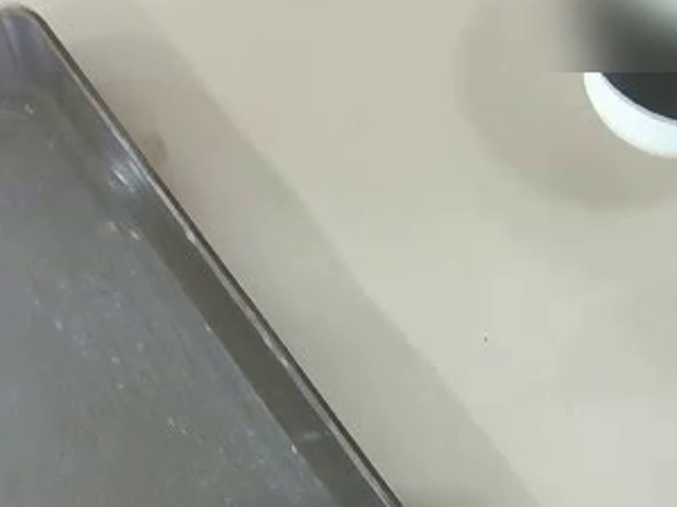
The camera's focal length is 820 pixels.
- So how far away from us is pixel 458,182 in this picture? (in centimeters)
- 26.9 cm
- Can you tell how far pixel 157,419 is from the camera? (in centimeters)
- 26.7 cm
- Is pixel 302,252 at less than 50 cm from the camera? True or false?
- True
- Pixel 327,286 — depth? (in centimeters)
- 26.9 cm
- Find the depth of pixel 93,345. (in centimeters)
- 27.8 cm
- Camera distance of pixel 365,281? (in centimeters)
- 26.7 cm
